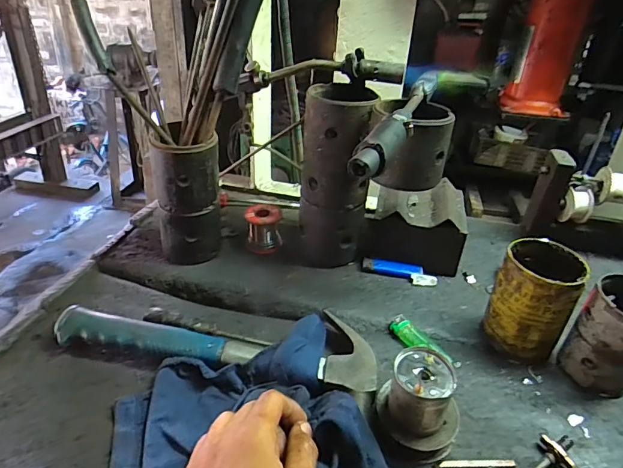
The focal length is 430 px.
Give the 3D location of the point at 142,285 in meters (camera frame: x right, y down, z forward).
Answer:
(-0.217, 0.064, 0.559)

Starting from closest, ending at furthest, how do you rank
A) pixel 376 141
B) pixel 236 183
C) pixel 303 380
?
pixel 376 141
pixel 303 380
pixel 236 183

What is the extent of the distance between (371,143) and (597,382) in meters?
0.34

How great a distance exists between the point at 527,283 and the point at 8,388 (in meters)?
0.52

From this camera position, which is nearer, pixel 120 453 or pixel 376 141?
pixel 376 141

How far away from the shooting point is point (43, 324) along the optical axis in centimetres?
48.7

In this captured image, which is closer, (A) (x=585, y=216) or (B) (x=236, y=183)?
(A) (x=585, y=216)

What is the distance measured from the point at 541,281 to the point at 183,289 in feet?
1.37

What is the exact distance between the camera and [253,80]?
1.902 ft

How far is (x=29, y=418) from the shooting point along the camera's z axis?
0.41 metres

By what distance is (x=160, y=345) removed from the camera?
17.80 inches

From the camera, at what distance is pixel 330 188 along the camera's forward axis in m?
0.53

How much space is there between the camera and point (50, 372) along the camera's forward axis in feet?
1.48

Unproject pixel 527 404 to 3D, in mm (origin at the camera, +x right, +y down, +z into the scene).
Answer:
(215, 167, 445)

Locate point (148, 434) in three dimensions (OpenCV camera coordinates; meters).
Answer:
(-0.144, 0.176, 0.397)

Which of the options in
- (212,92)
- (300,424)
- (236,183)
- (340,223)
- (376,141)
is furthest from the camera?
(236,183)

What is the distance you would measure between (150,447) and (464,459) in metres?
0.27

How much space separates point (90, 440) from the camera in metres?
0.40

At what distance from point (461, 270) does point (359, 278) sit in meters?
0.15

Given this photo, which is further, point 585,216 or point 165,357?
point 585,216

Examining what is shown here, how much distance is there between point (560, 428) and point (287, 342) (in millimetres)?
269

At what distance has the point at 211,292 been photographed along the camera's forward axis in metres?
0.57

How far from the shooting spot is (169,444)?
0.39m
